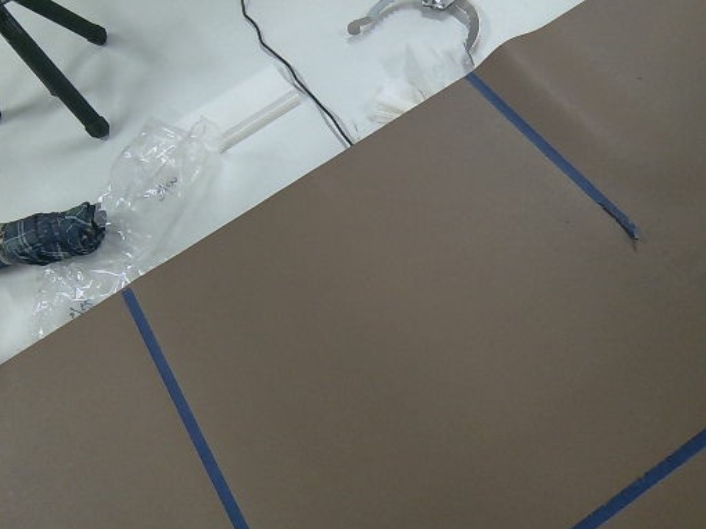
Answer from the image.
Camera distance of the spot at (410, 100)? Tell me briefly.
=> The distance from the camera to the spot at (410, 100) is 77.9 cm.
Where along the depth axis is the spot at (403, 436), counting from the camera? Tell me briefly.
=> In camera coordinates, the spot at (403, 436) has a depth of 50.2 cm.
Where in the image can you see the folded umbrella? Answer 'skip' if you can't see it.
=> (20, 240)
